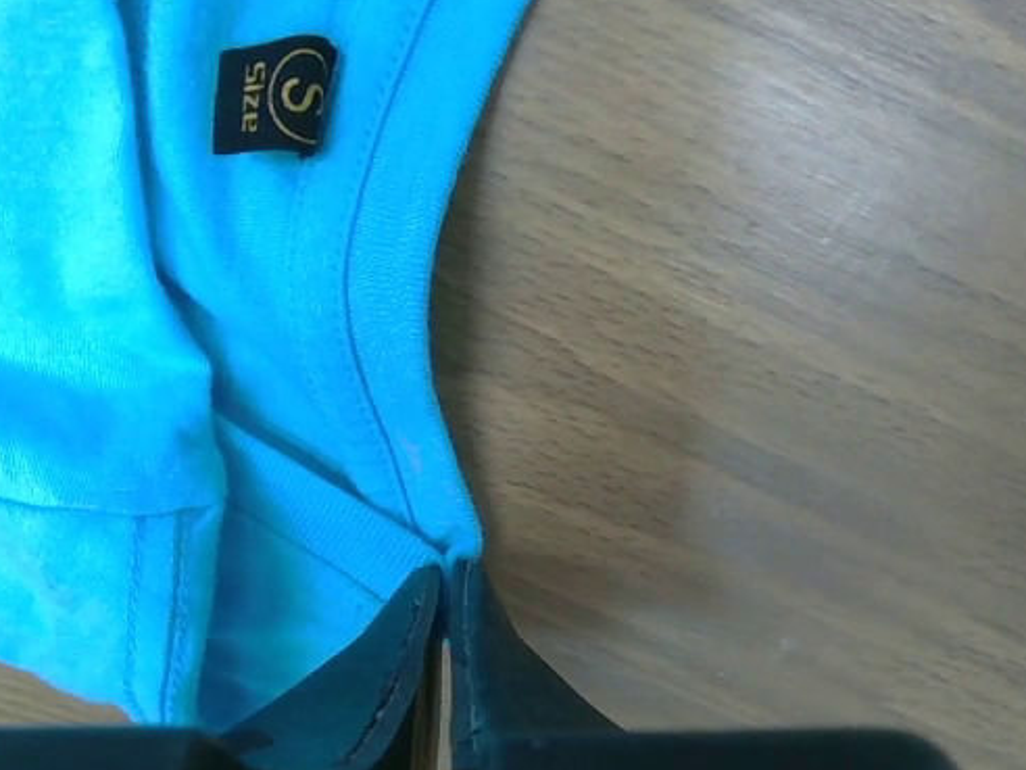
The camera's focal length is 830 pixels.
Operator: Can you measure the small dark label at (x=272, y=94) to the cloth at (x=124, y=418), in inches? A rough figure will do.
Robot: 2 inches
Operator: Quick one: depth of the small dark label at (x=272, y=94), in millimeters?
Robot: 119 millimeters
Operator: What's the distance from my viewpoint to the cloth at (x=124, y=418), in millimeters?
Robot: 142 millimeters
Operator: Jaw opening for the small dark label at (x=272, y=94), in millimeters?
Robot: 17 millimeters
